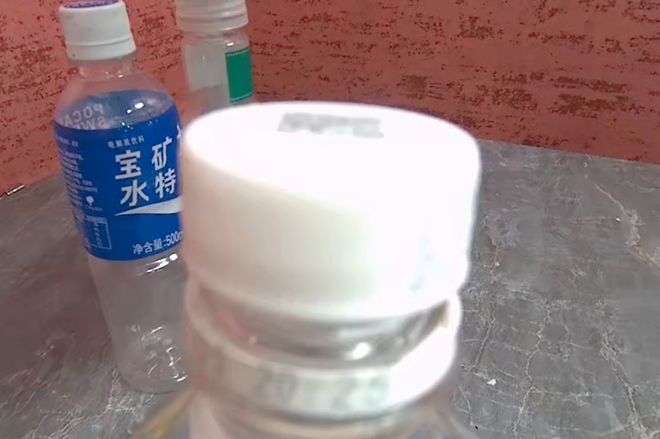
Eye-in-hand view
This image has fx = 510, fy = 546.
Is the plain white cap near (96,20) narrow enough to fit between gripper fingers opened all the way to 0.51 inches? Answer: no
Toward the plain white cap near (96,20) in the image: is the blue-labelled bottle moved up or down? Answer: up
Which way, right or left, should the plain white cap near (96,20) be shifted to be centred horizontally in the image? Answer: right
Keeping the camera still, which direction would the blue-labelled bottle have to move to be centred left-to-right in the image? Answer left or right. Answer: right
